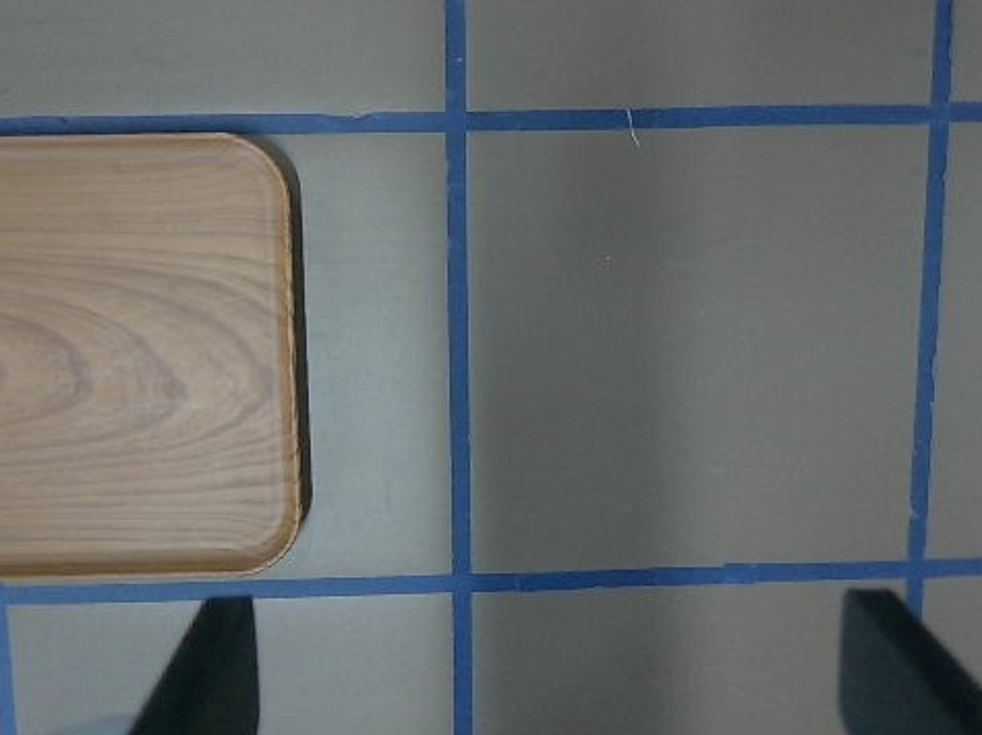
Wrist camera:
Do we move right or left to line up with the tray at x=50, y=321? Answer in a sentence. To center on the tray at x=50, y=321, the arm must translate left.
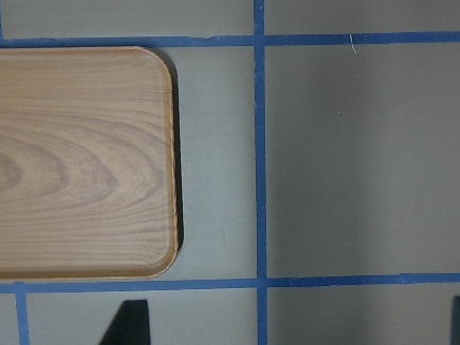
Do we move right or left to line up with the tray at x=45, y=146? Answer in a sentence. To center on the tray at x=45, y=146, the arm must translate left.
